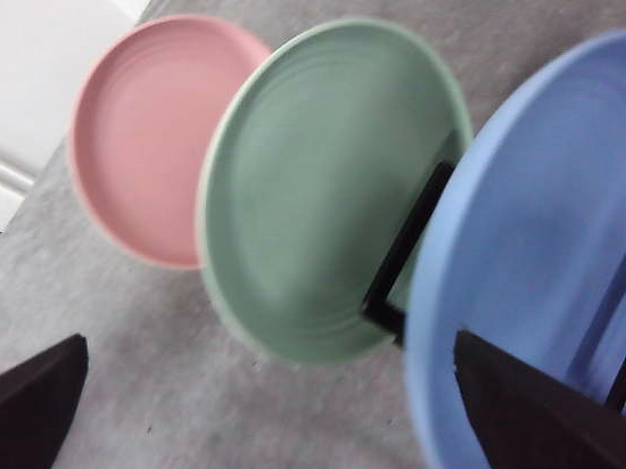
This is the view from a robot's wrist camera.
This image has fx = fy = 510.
Could the fingertips reach the blue plate seen at column 535, row 285 by traveling at most 10 inches in a straight line?
(A) Yes
(B) No
A
Which way across the photo must the green plate seen at column 324, row 182 be dragged so that it reaches the blue plate seen at column 535, row 285? Choose right or left.
(A) left
(B) right
B
Would the fingertips end up short of the green plate seen at column 324, row 182 if the gripper moved forward exactly 4 inches?
(A) Yes
(B) No
A
Picture-wise, is the green plate seen at column 324, row 182 up or down from the blue plate seen at column 535, row 285?
(A) down
(B) up
B
